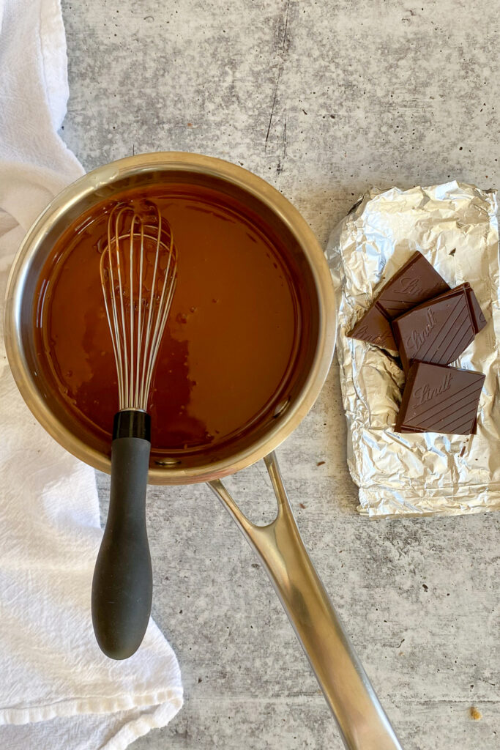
farthest of the whisk wires and the dark chocolate piece located at (x=400, y=299)	dark chocolate piece
less depth (the whisk gray handle located at (x=124, y=556) vs the pan interior)	whisk gray handle
the whisk wires maximum length (mm)	115
